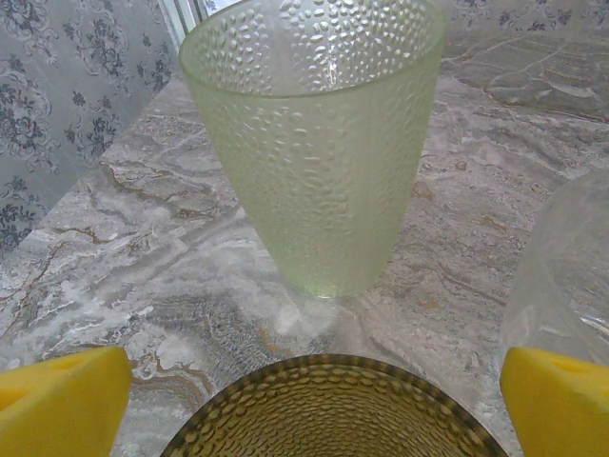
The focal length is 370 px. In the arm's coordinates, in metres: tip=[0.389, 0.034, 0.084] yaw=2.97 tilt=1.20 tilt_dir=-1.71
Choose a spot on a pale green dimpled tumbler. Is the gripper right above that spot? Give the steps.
Pale green dimpled tumbler: at (319, 143)
Spot straight below the gripper: (330, 439)
Offset right in the picture ≈ 0.005 m (measured in the arm's xy plane; from this camera angle, the point appears left of the landing spot)
Offset up in the picture ≈ 0.043 m
Picture right, in the arm's axes = (cos(yaw), sin(yaw)) = (cos(2.97), sin(2.97)) = (-0.985, 0.171)
Picture up, in the arm's axes = (-sin(yaw), cos(yaw)) = (-0.171, -0.985)
Move = offset right · picture right + offset up · picture up = 0.005 · (-0.985, 0.171) + 0.043 · (-0.171, -0.985) = (-0.012, -0.041) m
New position = tip + move = (0.389, 0.034) + (-0.012, -0.041) = (0.377, -0.007) m
Distance to move = √((-0.012)² + (-0.041)²) = 0.043 m
Lined up (within 0.02 m)? 0.043 ≥ 0.02, so no
